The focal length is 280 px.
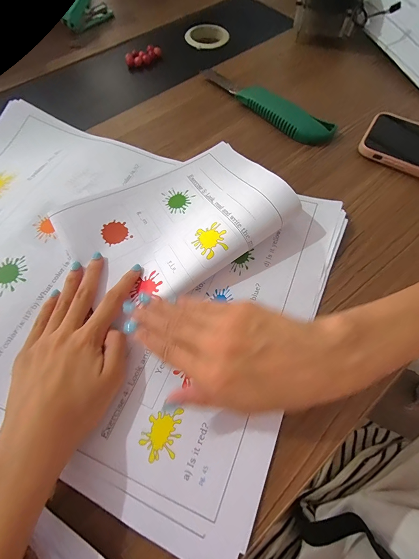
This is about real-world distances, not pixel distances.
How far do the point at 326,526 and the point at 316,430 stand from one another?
0.203 meters

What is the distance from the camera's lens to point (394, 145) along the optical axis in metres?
0.421

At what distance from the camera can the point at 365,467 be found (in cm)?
35.9

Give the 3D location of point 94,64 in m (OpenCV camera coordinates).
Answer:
(-0.200, -0.371, 0.484)

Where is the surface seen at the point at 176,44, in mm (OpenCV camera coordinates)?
(-56, -407, 485)

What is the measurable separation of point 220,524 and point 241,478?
29 millimetres

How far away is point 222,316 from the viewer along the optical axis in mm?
191

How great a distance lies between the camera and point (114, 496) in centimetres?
19.0

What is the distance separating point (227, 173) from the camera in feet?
0.982

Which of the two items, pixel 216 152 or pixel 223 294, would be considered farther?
pixel 216 152

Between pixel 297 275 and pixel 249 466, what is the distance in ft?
0.529

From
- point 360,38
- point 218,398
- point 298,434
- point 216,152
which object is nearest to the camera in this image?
point 218,398

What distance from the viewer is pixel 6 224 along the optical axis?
0.284 meters

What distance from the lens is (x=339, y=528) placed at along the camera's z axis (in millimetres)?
312

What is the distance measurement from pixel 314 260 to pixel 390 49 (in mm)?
372

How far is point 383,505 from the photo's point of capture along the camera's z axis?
1.026ft

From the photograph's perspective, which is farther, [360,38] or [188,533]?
[360,38]

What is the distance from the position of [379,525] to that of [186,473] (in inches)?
10.35

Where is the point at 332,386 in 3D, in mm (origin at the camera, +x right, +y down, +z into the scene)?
(74, 65, 169)

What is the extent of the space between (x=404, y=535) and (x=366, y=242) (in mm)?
303

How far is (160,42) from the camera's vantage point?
470mm

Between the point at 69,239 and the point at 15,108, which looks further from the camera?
the point at 15,108

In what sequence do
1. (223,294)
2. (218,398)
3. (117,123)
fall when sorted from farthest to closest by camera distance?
(117,123)
(223,294)
(218,398)
